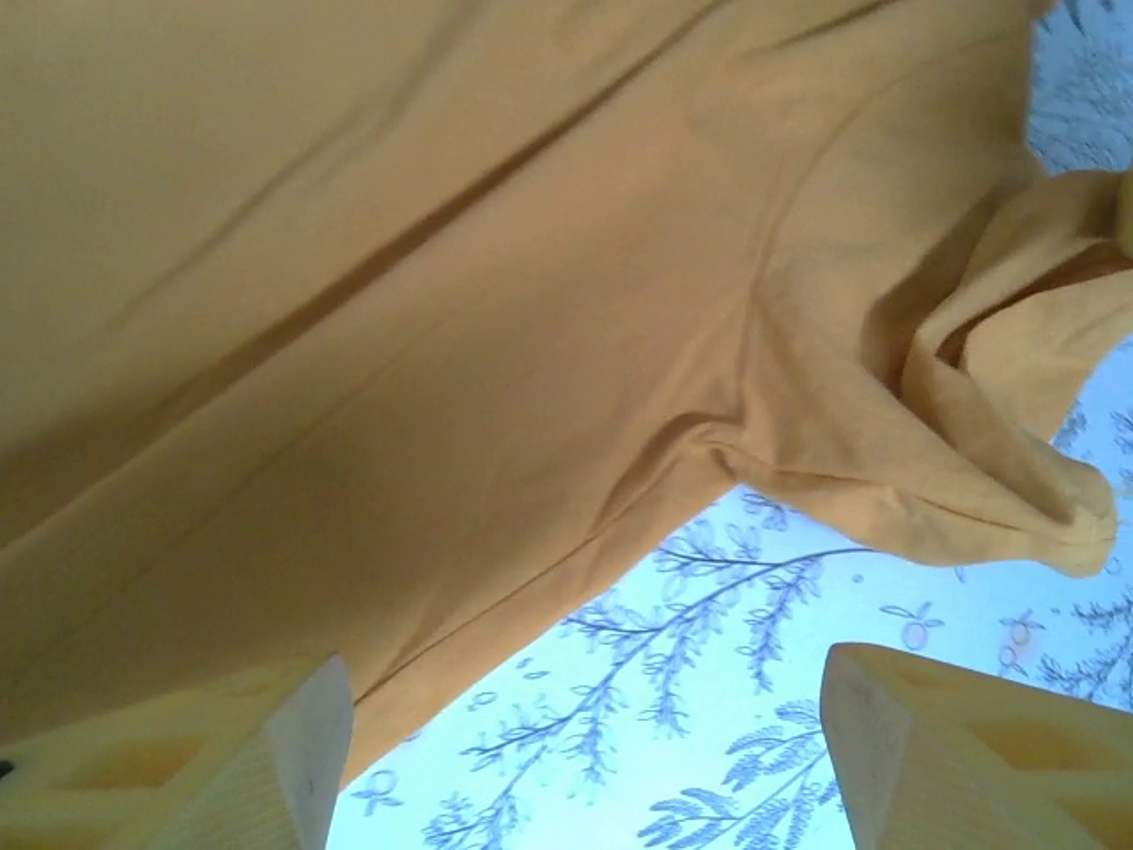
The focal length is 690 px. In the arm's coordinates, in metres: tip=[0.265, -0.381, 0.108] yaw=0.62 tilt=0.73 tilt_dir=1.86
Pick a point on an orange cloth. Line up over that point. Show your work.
Orange cloth: pixel (408, 305)
Where the gripper would land: (489, 638)
Error right in the picture ≈ -0.023 m
Error up in the picture ≈ 0.088 m
Picture right, in the arm's axes = (cos(yaw), sin(yaw)) = (cos(0.62), sin(0.62)) = (0.814, 0.581)
Picture up, in the arm's axes = (-sin(yaw), cos(yaw)) = (-0.581, 0.814)
Move = error right × picture right + error up × picture up = -0.023 × (0.814, 0.581) + 0.088 × (-0.581, 0.814) = (-0.070, 0.058) m
Target = tip + move = (0.265, -0.381) + (-0.070, 0.058) = (0.195, -0.323) m
Distance to move = √((-0.070)² + 0.058²) = 0.091 m
Already lined up (within 0.02 m)? 0.091 ≥ 0.02, so no
